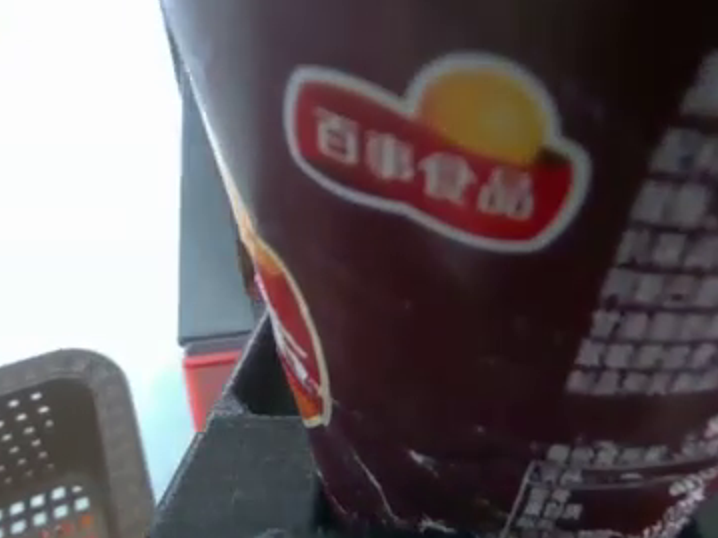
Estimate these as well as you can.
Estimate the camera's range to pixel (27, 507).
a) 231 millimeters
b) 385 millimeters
b)
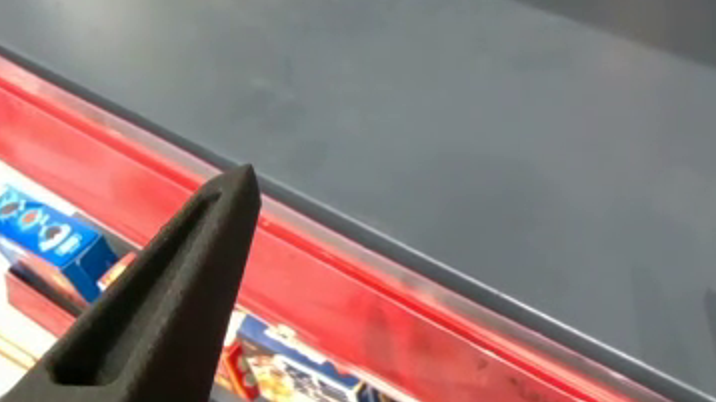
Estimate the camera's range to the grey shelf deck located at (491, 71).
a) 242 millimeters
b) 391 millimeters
a)
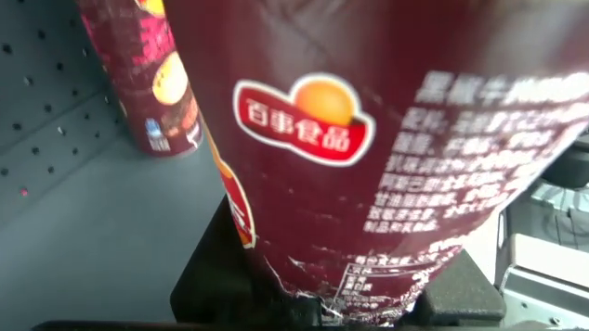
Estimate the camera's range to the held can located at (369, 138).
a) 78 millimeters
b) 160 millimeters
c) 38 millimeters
c)
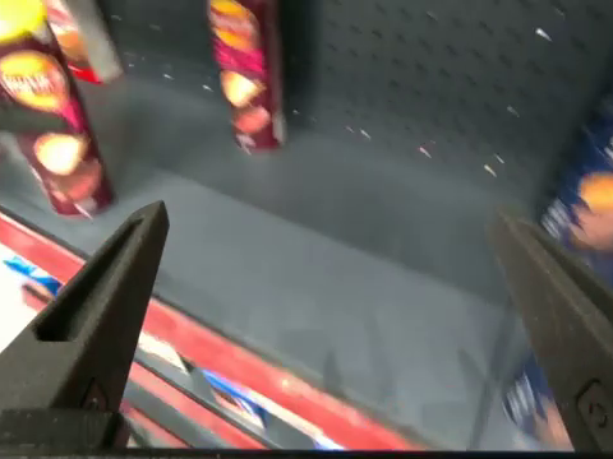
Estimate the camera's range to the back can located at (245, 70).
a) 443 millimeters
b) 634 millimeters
a)
